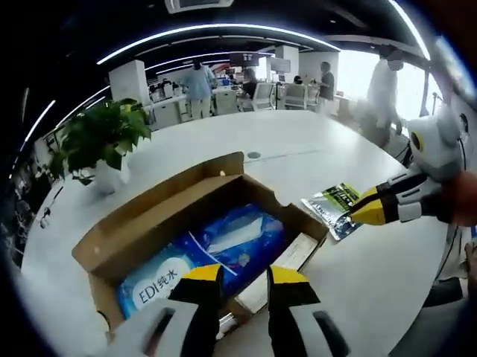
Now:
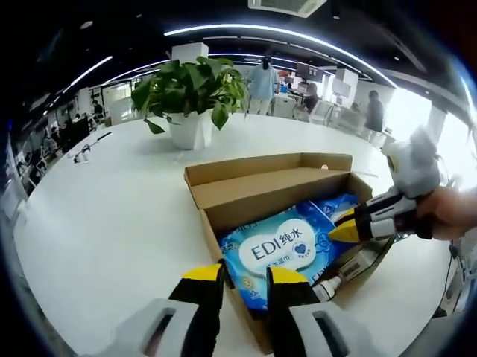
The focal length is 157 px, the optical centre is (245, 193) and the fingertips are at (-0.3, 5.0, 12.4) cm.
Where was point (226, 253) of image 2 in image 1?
[125, 298]
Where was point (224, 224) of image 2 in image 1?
[115, 275]
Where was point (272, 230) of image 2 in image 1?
[153, 273]
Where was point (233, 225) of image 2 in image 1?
[126, 272]
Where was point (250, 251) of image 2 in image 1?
[139, 296]
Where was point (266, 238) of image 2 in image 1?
[148, 282]
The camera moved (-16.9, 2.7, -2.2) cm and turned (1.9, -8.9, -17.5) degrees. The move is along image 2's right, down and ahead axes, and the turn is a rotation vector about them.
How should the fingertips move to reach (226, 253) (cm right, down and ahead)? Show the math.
Same point in image 1: (125, 298)
Lens distortion: too large to triangulate
Depth by eye ≈ 18.5 cm
Right of the camera ≈ -2.5 cm
Down from the camera ≈ 7.4 cm
From the fingertips = (right, down, depth) - fingertips = (-2.5, 7.4, 18.5) - (-0.3, 5.0, 12.4) = (-2.2, 2.4, 6.1) cm
Would the fingertips close on that exact spot? no
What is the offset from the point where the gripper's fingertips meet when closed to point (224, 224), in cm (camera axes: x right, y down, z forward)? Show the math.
Same point in image 1: (115, 275)
Lens distortion: too large to triangulate
Depth by eye ≈ 19.7 cm
Right of the camera = (x - centre x) · depth / focal length = (224 - 245) · 19.7 / 157 = -2.6 cm
Down from the camera = (y - centre y) · depth / focal length = (224 - 193) · 19.7 / 157 = 3.9 cm
From the fingertips = (right, down, depth) - fingertips = (-2.6, 3.9, 19.7) - (-0.3, 5.0, 12.4) = (-2.3, -1.1, 7.3) cm
Would the fingertips close on that exact spot? no
